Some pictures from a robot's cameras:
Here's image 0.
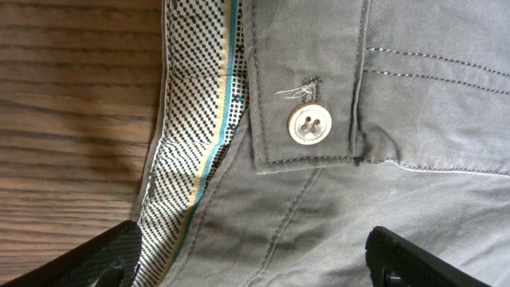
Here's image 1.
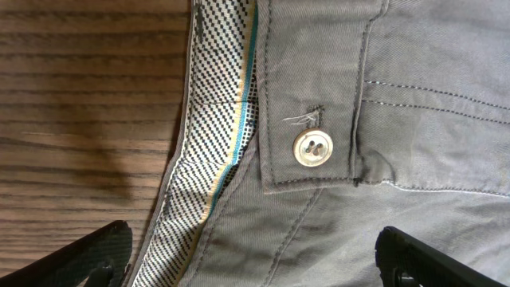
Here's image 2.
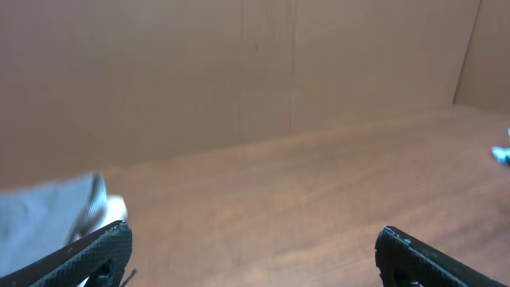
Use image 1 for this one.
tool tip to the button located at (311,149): 4.0cm.
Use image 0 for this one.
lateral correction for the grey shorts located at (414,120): Right.
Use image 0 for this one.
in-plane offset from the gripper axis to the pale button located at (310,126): Right: 2.2cm, then up: 3.4cm.
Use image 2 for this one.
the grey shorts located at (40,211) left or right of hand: Left.
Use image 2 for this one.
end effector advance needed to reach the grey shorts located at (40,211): 15.9cm.
